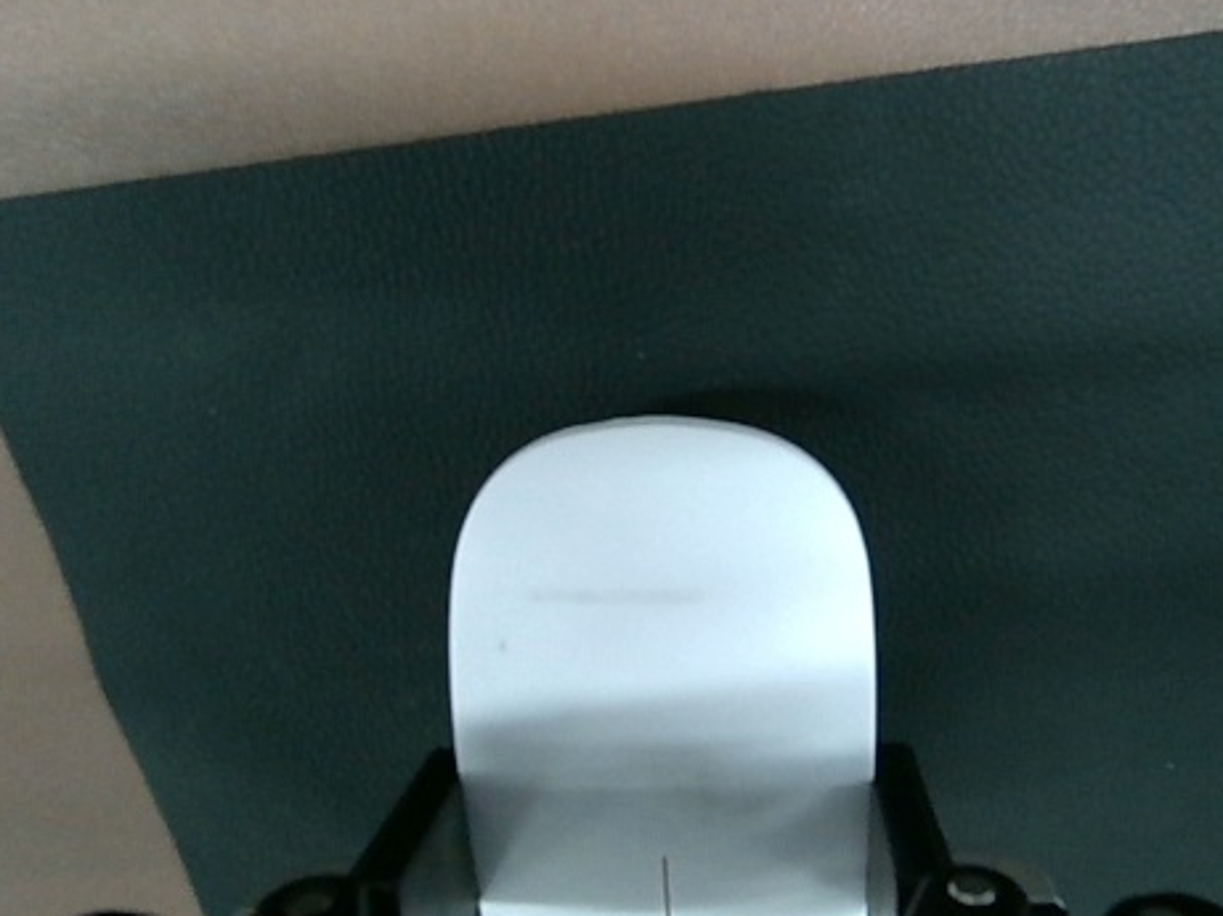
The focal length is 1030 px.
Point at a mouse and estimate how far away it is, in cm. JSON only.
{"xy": [661, 630], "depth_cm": 14.1}
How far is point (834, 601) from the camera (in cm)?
14.1
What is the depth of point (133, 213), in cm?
14.2
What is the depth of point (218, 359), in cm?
14.9
